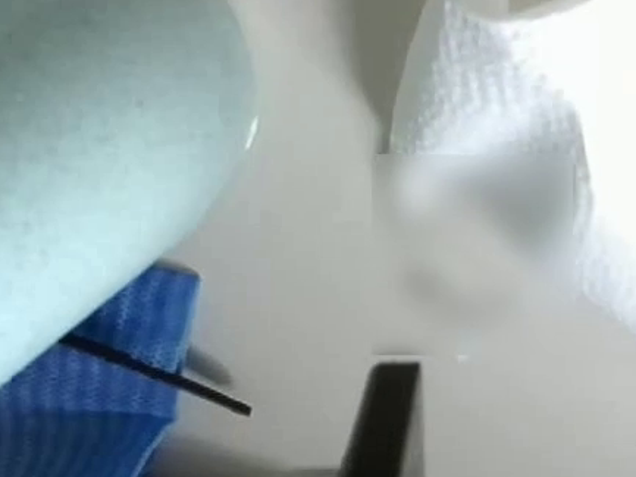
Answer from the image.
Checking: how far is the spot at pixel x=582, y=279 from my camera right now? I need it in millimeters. It's roughly 311 millimeters from the lens.
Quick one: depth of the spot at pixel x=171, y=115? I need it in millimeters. Its depth is about 246 millimeters.
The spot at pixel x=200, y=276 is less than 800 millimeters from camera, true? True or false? true
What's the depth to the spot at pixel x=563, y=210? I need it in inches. That's 12 inches.
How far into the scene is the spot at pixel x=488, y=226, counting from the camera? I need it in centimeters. Roughly 31 centimeters.
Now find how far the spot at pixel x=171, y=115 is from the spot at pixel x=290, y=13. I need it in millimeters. I'd say 64 millimeters.
